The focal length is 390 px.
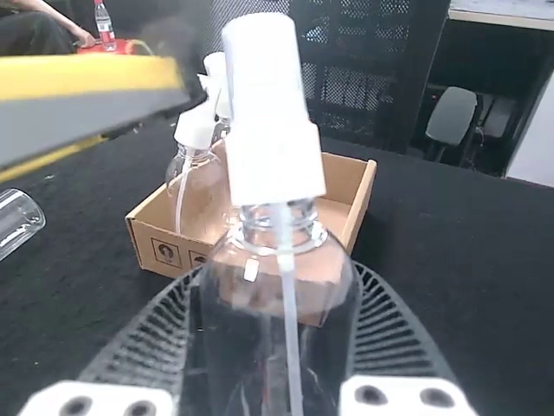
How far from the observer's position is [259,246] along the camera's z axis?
92mm

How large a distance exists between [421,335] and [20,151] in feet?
0.32

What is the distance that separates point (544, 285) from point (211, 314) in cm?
28.0

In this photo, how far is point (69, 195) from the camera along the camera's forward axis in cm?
37.1

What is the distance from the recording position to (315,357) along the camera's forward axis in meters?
0.10

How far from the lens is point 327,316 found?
0.10 meters

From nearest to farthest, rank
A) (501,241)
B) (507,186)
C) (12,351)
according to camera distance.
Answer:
(12,351) < (501,241) < (507,186)

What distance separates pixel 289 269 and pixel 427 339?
0.04 m

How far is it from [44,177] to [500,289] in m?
0.41

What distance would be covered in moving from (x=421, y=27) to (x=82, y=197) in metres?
0.46

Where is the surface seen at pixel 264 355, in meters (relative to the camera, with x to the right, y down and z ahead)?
(-0.002, 0.037, 0.095)

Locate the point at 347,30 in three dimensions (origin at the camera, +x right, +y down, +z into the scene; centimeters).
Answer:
(10.6, -24.3, 55.4)

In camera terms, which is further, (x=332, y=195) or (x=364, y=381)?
(x=332, y=195)

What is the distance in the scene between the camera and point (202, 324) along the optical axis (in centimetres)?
10.2

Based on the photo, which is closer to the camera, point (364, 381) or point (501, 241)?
point (364, 381)

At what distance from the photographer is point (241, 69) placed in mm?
89

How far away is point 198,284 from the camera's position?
0.11 meters

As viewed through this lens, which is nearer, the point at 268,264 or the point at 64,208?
the point at 268,264

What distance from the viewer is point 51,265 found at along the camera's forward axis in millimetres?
304

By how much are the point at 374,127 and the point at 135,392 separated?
600 mm

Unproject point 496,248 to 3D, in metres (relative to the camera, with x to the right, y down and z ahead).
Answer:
(0.177, 0.035, 0.311)

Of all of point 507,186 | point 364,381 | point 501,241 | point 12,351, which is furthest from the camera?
point 507,186

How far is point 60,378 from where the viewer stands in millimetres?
235
